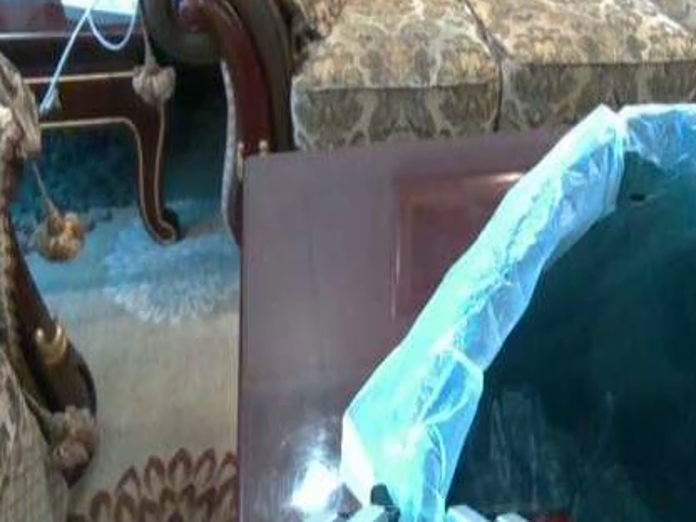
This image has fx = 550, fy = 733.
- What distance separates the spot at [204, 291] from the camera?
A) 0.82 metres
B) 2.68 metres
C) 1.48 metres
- C
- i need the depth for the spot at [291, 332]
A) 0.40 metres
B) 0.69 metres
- B
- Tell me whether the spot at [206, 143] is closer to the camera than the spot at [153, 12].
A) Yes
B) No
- B
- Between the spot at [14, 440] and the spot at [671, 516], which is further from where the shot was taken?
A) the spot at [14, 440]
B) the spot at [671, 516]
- A
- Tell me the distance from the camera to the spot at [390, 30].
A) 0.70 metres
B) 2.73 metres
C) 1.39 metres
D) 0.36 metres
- C
